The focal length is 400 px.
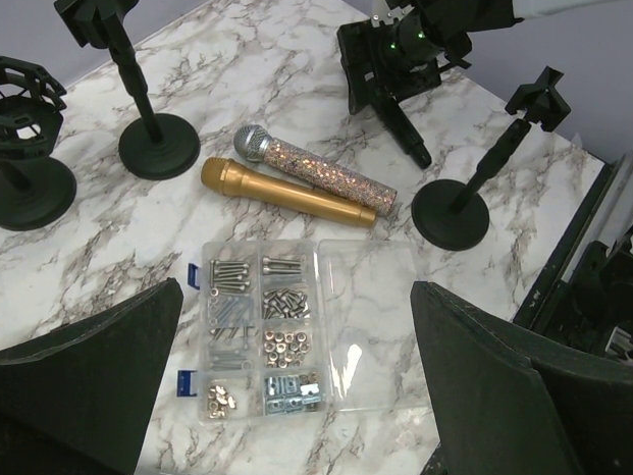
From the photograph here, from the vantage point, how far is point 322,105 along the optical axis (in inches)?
25.06

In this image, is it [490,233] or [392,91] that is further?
[490,233]

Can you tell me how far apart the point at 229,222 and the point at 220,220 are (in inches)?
0.49

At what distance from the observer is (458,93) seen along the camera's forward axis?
2.231ft

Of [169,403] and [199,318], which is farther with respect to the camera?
[199,318]

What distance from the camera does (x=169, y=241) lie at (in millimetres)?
510

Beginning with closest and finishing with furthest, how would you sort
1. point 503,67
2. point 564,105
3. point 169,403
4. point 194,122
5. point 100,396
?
point 100,396
point 564,105
point 169,403
point 194,122
point 503,67

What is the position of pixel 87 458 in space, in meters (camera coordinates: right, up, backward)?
(-0.051, -0.049, -0.087)

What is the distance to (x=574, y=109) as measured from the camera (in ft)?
2.182

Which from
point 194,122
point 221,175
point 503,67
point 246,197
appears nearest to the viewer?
point 221,175

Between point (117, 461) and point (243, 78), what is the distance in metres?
0.632

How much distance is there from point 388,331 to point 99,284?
35.4 cm

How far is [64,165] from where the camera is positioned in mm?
530

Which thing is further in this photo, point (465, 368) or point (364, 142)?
point (364, 142)

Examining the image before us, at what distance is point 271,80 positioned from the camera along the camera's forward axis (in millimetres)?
650

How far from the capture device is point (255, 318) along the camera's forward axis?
0.471 meters

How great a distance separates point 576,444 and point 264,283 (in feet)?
1.456

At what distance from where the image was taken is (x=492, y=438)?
0.084 m

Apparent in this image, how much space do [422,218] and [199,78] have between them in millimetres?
412

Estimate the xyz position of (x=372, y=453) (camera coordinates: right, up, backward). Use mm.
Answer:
(60, -233, -426)

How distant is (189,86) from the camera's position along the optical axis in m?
0.627

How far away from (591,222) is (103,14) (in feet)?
2.193

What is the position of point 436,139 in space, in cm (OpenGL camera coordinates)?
(19.0, 15.5, -63.0)
